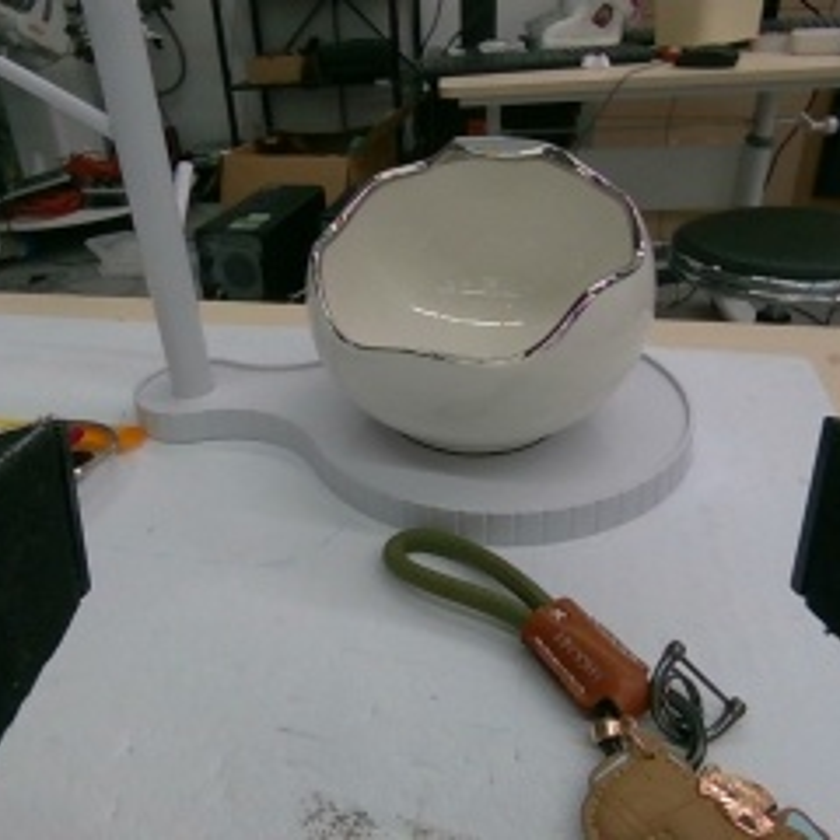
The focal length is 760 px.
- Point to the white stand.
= 649,463
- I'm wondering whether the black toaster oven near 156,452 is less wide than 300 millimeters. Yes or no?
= Not in view.
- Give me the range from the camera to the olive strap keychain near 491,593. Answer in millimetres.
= 244
